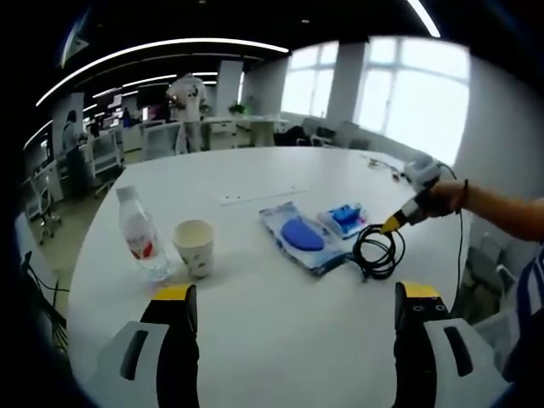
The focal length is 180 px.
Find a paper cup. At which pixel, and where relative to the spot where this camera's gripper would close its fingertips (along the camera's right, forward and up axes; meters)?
(194, 248), offset (-0.133, 0.098, -0.004)

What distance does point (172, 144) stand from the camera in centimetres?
131.8

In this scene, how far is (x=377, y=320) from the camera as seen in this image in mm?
235

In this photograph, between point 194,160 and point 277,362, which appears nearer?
point 277,362

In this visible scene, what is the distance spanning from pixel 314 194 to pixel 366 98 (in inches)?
100.30

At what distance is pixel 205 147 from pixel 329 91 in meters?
2.449

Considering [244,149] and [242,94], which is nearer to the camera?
[244,149]

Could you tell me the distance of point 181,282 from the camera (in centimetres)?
24.6

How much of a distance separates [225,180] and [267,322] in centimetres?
50.0

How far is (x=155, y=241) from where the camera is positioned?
8.14 inches

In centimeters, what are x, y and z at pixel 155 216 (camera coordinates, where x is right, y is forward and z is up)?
(-35.4, 37.5, -1.8)

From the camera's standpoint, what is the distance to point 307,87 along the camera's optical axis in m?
3.156

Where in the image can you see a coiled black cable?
(376, 251)

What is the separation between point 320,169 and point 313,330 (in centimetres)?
72.7

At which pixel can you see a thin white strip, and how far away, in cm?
[259, 196], 53.2 cm

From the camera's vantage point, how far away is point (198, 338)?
0.175 metres

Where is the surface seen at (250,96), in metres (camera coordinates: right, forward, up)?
(-1.336, 4.972, 3.697)

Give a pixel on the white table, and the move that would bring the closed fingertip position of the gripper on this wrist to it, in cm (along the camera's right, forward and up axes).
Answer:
(280, 323), offset (-1.2, 10.0, -11.4)

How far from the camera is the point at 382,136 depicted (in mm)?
2184

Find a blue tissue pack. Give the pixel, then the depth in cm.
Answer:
[342, 218], 44.5 cm

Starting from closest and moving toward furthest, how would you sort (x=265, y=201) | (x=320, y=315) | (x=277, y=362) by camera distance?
(x=277, y=362) < (x=320, y=315) < (x=265, y=201)

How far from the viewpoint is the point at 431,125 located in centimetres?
155.7

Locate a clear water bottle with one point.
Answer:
(140, 236)
